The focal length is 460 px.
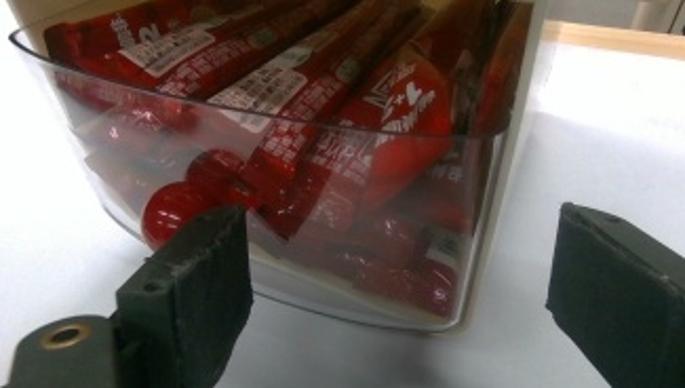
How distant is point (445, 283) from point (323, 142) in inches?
2.01

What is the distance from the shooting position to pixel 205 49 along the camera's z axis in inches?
5.32

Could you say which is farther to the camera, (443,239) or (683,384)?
(443,239)

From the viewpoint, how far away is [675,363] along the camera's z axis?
0.213 feet

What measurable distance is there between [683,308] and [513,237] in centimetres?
10.7

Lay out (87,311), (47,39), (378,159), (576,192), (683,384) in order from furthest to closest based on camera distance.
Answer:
1. (576,192)
2. (87,311)
3. (47,39)
4. (378,159)
5. (683,384)

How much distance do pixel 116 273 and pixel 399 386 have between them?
0.107 metres

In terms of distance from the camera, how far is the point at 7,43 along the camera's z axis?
32.6 cm

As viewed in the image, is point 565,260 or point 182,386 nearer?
point 182,386

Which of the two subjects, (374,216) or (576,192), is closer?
(374,216)

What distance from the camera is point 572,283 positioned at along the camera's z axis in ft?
0.283

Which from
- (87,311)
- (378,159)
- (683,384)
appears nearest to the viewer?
(683,384)

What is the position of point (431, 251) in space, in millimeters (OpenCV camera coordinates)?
(21, 14, 107)

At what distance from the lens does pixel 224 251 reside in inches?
3.16

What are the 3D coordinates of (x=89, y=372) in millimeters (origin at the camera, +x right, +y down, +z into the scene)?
(-31, 22, 56)

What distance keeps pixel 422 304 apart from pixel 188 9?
115mm

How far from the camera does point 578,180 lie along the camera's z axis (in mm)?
191

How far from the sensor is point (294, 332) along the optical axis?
0.470 feet

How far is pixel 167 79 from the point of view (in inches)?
4.49

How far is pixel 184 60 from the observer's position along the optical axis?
13.0 cm

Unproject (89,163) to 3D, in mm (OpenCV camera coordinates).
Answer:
(-66, -8, 122)
